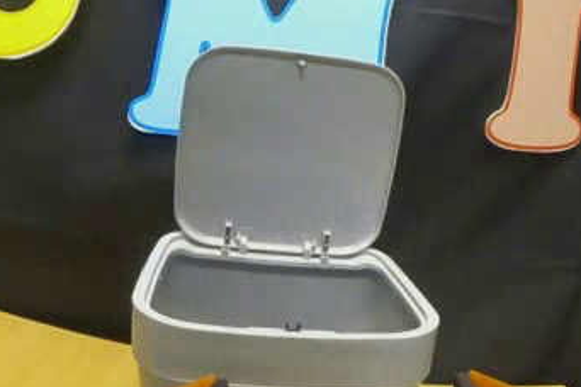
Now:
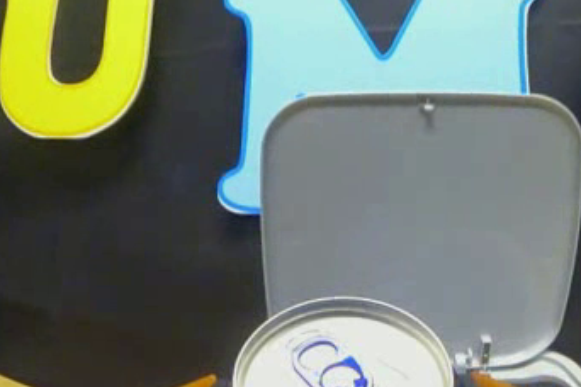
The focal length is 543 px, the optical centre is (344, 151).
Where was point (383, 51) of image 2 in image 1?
[275, 15]
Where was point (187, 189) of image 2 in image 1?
[98, 110]
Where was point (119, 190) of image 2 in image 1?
[37, 108]
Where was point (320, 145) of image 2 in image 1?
[224, 85]
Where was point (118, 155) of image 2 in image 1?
[39, 77]
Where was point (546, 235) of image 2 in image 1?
[372, 160]
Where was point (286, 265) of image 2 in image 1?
[191, 164]
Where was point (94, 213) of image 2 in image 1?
[13, 127]
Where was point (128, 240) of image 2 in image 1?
[40, 152]
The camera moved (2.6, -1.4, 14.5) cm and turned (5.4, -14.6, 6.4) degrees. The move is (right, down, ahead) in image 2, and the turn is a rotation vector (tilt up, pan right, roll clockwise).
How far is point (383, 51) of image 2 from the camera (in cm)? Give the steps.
Same point in image 1: (275, 15)
Lens distortion: too large to triangulate
Estimated depth ≈ 53.2 cm
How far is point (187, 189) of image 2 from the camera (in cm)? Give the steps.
Same point in image 1: (98, 110)
Lens distortion: too large to triangulate
Estimated depth ≈ 59.5 cm
